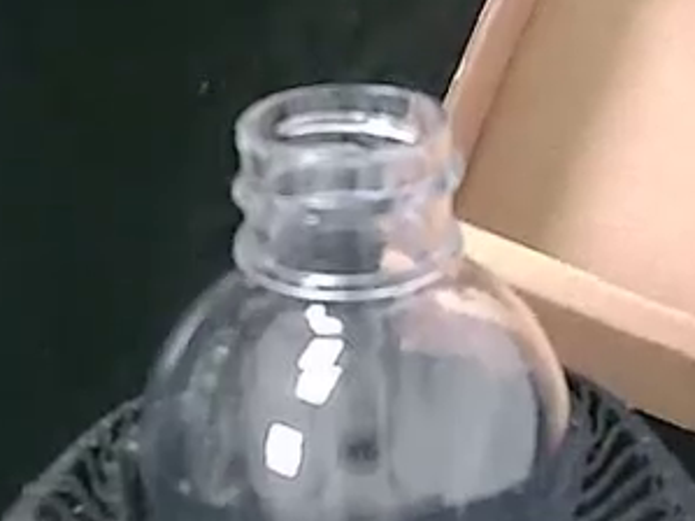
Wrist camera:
- How far from the camera would you say the spot at 461,80 is?
- about 0.181 metres
- How far from the camera would you say the spot at 661,143 is?
- about 0.223 metres
- How far from the camera would you say the spot at 559,173 is?
- about 0.223 metres
- How far from the camera would you say the spot at 228,3 is?
- about 0.239 metres
- How far from the camera would you say the spot at 607,140 is?
- about 0.224 metres
